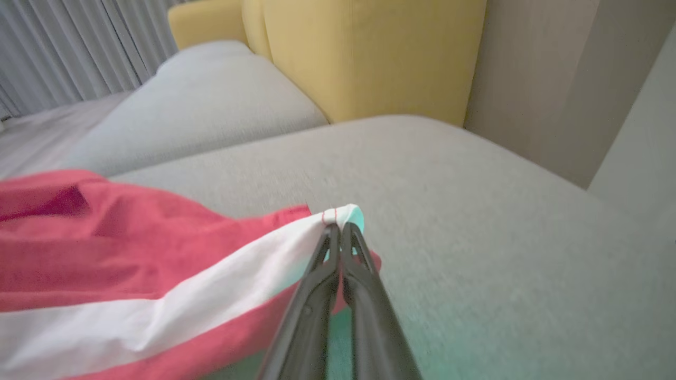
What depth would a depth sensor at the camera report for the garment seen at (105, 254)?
15.6 cm.
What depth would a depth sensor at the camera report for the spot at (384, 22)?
43.2 cm.
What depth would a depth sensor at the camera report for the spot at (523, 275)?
15.9 cm.
